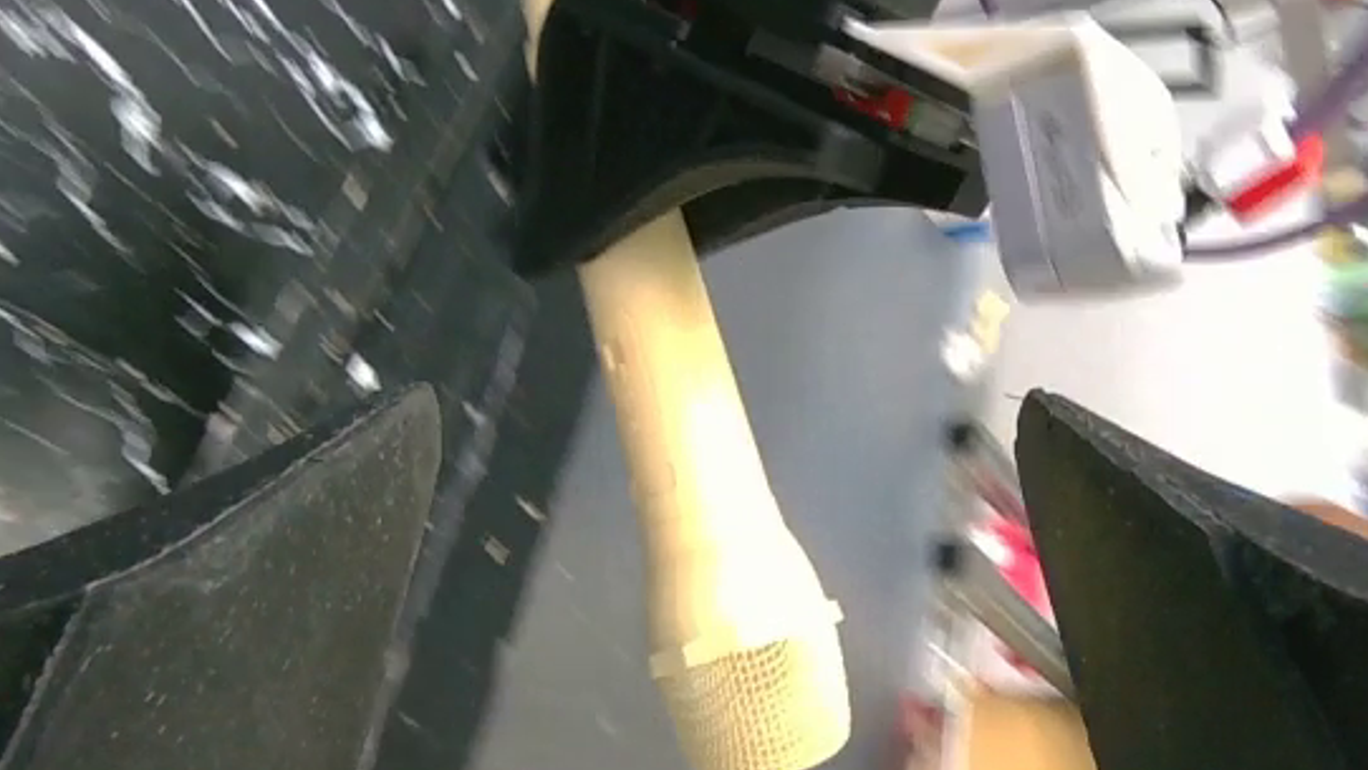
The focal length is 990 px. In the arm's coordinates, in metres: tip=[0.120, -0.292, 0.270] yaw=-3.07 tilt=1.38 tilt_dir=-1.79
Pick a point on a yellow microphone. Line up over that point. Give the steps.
Yellow microphone: at (748, 672)
Spot straight below the gripper: (6, 520)
Error right in the picture ≈ 0.078 m
Error up in the picture ≈ -0.039 m
Picture right, in the arm's axes = (cos(yaw), sin(yaw)) = (cos(-3.07), sin(-3.07)) = (-0.997, -0.072)
Picture up, in the arm's axes = (-sin(yaw), cos(yaw)) = (0.072, -0.997)
Move = error right × picture right + error up × picture up = 0.078 × (-0.997, -0.072) + (-0.039) × (0.072, -0.997) = (-0.081, 0.033) m
Target = tip + move = (0.120, -0.292) + (-0.081, 0.033) = (0.039, -0.259) m
Distance to move = √((-0.081)² + 0.033²) = 0.087 m
Lined up before moving (within 0.02 m)? 0.087 ≥ 0.02, so no
